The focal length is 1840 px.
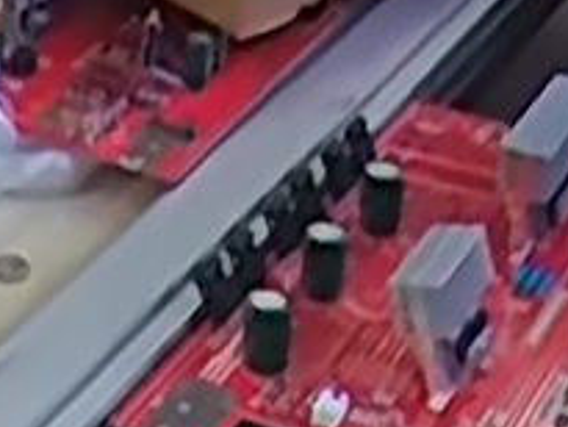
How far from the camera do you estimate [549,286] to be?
70.9 cm

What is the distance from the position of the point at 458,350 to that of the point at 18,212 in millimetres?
190

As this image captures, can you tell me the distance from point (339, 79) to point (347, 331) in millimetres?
176

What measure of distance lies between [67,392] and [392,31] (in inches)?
13.97

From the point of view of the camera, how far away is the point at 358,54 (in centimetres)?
86.9

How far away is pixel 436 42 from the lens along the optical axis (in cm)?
90.1

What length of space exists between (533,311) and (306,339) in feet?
0.274

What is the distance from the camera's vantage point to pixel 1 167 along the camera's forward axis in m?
0.739

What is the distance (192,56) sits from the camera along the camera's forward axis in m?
0.812

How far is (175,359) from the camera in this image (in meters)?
0.653

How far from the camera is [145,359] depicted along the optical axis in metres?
0.638

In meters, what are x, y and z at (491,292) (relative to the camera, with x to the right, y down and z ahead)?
(0.075, 0.029, 0.694)

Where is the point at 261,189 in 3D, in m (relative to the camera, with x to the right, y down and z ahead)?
(-0.009, -0.009, 0.740)

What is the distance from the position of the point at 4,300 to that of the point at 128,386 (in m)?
0.093

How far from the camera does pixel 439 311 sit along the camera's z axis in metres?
0.638

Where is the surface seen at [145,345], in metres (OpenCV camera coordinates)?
(-0.048, 0.046, 0.640)

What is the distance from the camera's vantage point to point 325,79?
2.735 ft
